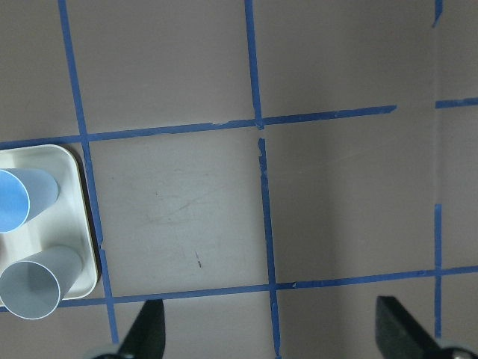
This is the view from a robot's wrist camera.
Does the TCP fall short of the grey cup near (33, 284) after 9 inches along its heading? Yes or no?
Yes
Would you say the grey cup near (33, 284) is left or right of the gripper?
That's left.
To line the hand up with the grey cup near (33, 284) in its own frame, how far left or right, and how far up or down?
Move 11.6 inches to the left and 4.6 inches down.
